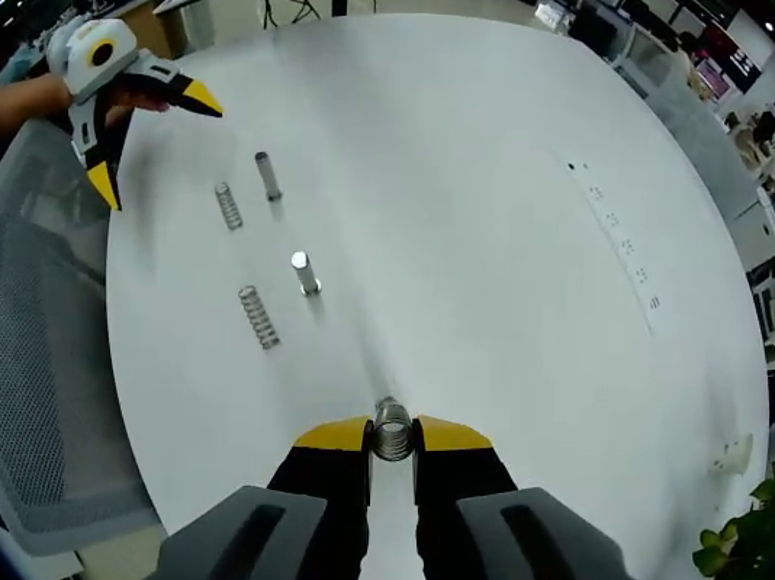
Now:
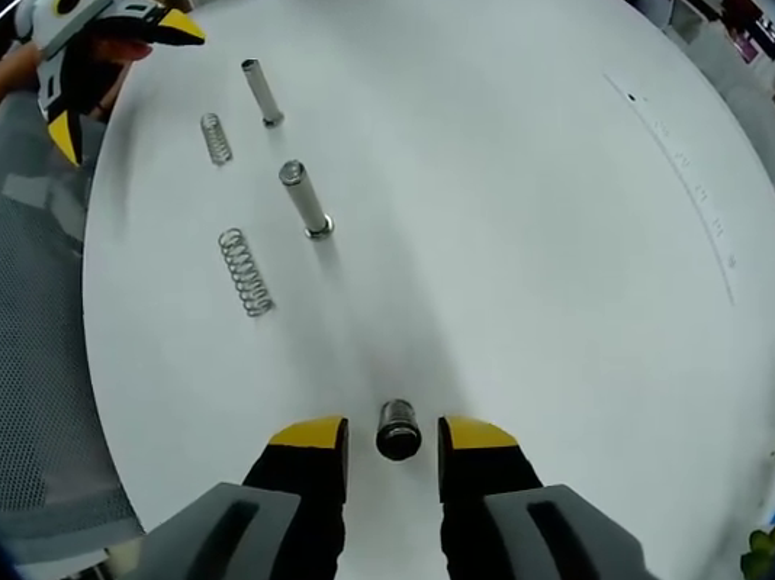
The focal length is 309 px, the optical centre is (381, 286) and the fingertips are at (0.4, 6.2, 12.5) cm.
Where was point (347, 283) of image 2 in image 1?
[332, 328]
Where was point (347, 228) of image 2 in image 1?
[332, 288]
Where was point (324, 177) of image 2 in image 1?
[314, 248]
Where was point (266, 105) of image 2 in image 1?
[270, 185]
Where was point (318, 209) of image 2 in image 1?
[312, 277]
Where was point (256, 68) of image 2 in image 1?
[266, 161]
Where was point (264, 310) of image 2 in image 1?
[272, 345]
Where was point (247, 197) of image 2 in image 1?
[255, 259]
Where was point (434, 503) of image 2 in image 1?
[410, 505]
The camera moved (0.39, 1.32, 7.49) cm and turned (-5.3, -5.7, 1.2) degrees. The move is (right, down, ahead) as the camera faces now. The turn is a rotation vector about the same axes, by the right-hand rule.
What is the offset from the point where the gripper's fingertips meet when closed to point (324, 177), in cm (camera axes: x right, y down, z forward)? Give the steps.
Match in image 1: (314, 248)
Lens distortion: too large to triangulate
Depth ≈ 18.2 cm
Right of the camera ≈ -3.6 cm
Down from the camera ≈ -6.8 cm
From the fingertips = (right, down, depth) − fingertips = (-3.6, -6.8, 18.2) − (0.4, 6.2, 12.5) = (-4.0, -13.0, 5.7) cm
Would closing now pinch that exact spot? no
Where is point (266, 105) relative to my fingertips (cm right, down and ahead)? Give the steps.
Match in image 1: (270, 185)
Lens distortion: too large to triangulate
Depth ≈ 17.6 cm
Right of the camera ≈ -8.0 cm
Down from the camera ≈ -12.6 cm
From the fingertips = (right, down, depth) − fingertips = (-8.0, -12.6, 17.6) − (0.4, 6.2, 12.5) = (-8.4, -18.8, 5.1) cm
Would closing now pinch that exact spot? no
